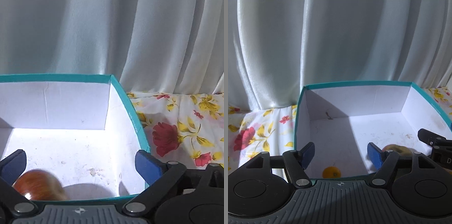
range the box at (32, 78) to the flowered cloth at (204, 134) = 13.5 inches.
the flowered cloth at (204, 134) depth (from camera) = 14.1 inches.
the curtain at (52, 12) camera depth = 12.0 inches.
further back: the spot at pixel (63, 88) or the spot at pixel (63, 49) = The spot at pixel (63, 49).
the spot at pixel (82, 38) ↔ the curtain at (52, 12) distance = 3.1 inches.
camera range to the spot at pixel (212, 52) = 17.1 inches.
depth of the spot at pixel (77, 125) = 12.9 inches.
